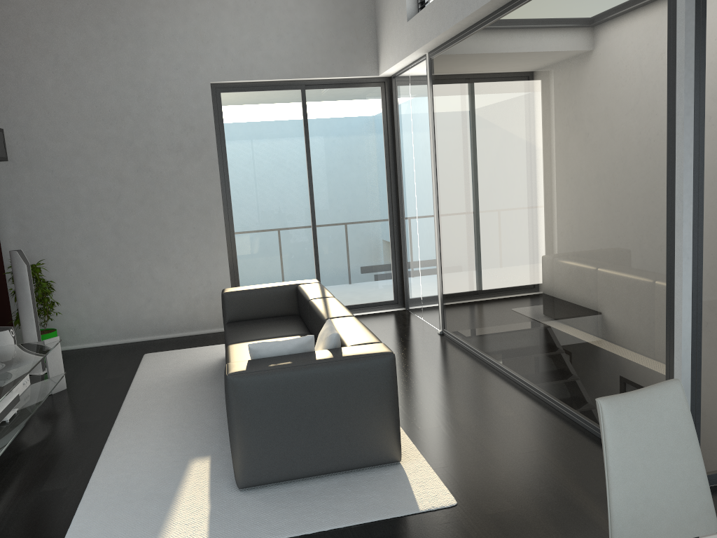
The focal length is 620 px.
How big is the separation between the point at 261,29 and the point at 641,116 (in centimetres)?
470

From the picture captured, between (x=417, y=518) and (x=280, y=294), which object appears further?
(x=280, y=294)

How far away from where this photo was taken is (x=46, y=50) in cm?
621

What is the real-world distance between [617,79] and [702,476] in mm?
2105

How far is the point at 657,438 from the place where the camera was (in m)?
1.75

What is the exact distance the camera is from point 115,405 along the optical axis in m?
4.79

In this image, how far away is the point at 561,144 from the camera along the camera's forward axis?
374cm

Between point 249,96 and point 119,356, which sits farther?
point 249,96

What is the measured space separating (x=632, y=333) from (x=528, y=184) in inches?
52.1

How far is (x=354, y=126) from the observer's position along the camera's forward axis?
711 centimetres

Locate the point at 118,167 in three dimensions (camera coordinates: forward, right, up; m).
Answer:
(6.50, -2.51, 1.06)

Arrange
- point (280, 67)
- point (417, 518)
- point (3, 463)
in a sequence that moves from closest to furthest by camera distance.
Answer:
point (417, 518) → point (3, 463) → point (280, 67)

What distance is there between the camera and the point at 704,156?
2.79 meters

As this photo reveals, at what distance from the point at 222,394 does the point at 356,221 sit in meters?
3.05

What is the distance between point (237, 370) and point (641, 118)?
2.38 m

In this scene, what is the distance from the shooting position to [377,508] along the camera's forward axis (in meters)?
3.04

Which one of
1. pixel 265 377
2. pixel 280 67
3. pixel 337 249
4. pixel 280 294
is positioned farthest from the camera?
pixel 337 249

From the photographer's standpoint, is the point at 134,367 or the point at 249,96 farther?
the point at 249,96

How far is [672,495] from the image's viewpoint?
5.71 feet

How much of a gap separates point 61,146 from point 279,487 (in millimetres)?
4691

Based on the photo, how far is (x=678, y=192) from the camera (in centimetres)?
282

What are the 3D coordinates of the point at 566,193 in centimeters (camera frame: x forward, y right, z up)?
(373, 125, 45)

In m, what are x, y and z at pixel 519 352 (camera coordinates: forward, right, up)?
(4.56, 1.19, -0.61)
